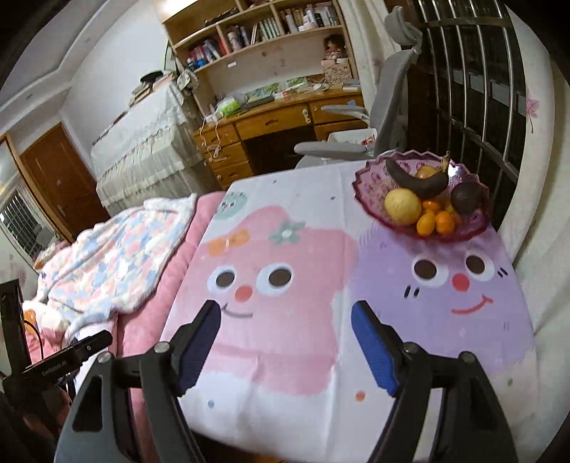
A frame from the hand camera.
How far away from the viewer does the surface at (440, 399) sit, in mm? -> It's 163 millimeters away.
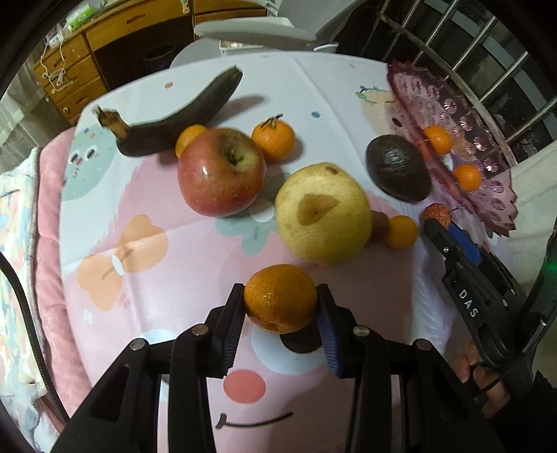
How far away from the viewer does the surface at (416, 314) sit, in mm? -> It's 171 millimeters away.
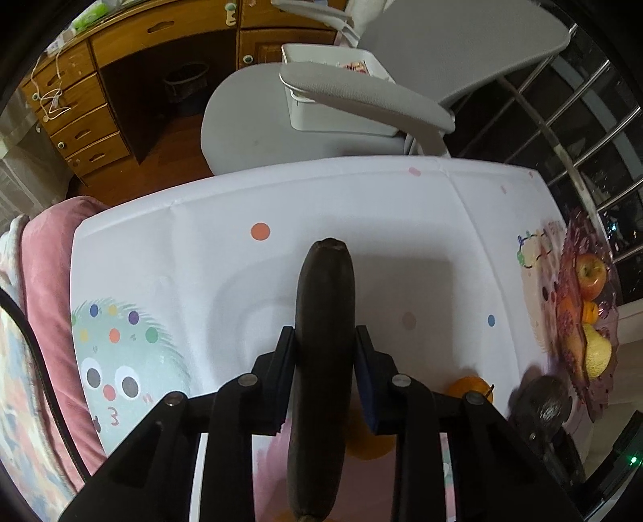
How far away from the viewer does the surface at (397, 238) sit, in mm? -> It's 172 millimeters away.
